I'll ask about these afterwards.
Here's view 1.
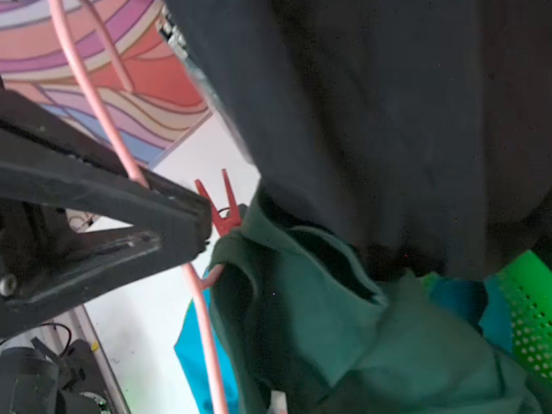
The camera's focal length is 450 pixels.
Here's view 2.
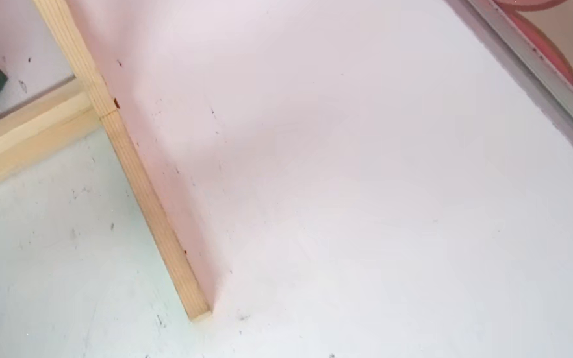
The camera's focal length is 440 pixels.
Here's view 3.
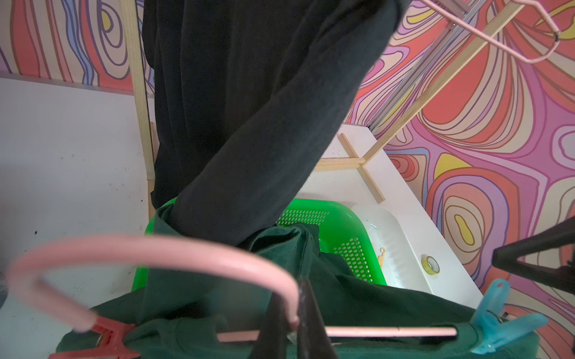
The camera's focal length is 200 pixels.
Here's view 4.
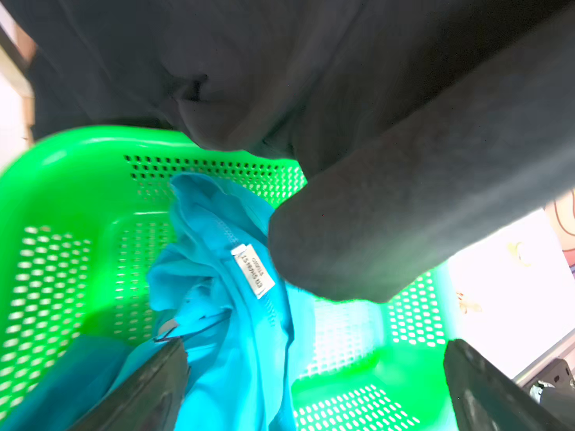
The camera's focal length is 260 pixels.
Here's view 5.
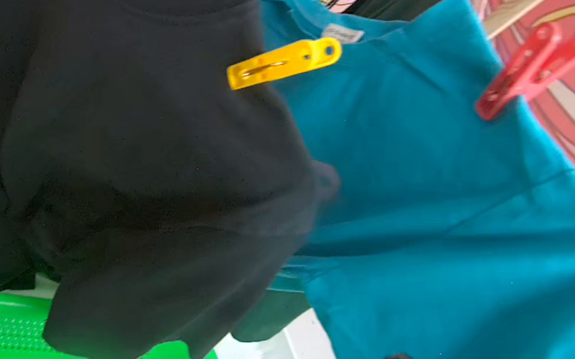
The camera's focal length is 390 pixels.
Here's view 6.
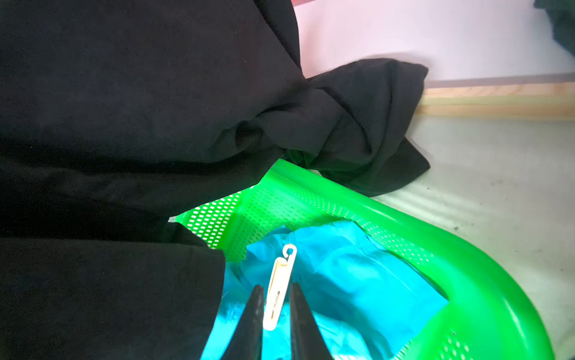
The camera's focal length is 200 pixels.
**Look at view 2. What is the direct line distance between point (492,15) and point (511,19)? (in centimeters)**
Roughly 1.4 cm.

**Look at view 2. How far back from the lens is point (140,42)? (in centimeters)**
Roughly 29.7 cm.

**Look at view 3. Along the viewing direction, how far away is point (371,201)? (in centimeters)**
Roughly 62.8 cm.

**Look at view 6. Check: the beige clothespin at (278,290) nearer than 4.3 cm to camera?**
No.

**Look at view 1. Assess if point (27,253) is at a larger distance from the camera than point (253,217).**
No.

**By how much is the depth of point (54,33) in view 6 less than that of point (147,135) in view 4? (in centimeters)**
12.0 cm.

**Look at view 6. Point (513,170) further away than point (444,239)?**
Yes.

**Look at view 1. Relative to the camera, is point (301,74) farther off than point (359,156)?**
No.

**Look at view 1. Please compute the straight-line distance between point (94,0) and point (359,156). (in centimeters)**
Roughly 52.1 cm.

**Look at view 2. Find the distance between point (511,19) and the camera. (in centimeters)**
Roughly 35.2 cm.

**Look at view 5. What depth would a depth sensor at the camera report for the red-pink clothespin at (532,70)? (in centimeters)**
Roughly 22.8 cm.

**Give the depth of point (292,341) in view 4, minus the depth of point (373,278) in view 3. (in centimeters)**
-17.1 cm.

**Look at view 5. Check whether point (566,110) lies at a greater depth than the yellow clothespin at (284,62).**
Yes.

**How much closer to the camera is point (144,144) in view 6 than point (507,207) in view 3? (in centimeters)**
45.2 cm.

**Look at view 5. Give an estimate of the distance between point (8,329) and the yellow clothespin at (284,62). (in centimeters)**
Roughly 39.7 cm.

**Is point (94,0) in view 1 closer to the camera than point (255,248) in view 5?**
No.

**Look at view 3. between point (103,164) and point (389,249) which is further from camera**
Point (389,249).

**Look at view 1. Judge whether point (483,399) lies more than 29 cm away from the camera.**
No.

